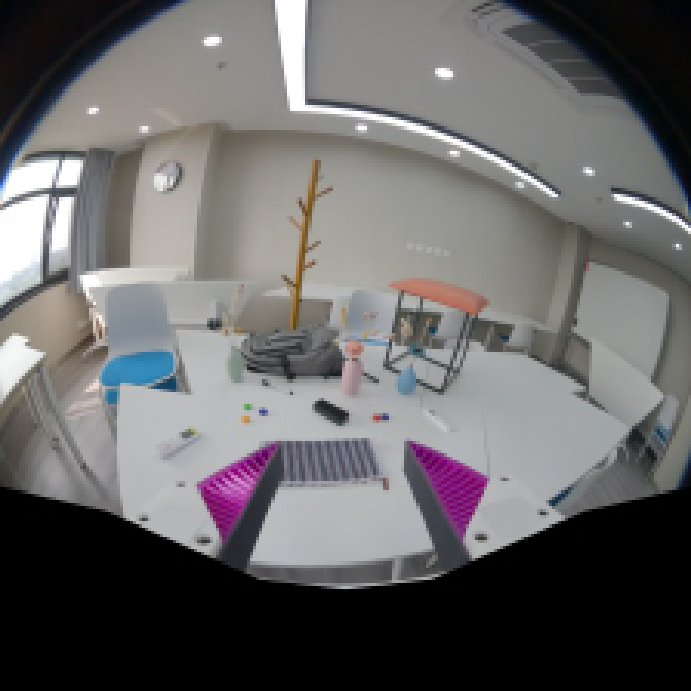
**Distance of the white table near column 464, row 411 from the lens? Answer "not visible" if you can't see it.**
approx. 1.08 metres

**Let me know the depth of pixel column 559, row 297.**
approx. 3.56 metres

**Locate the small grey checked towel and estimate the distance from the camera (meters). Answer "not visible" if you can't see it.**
column 331, row 464, 0.72 metres

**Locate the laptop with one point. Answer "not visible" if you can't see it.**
not visible

